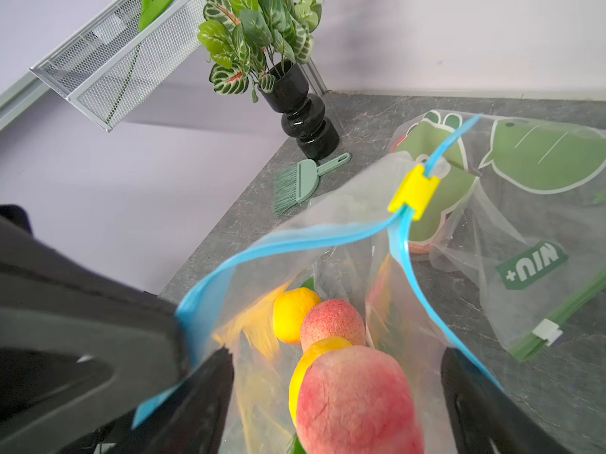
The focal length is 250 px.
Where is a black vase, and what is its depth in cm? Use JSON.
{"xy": [306, 123], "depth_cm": 52.8}
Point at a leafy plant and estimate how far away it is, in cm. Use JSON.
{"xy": [250, 30], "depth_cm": 38.7}
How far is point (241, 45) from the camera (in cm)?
38.1
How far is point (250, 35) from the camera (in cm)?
39.1
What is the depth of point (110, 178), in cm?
53.5
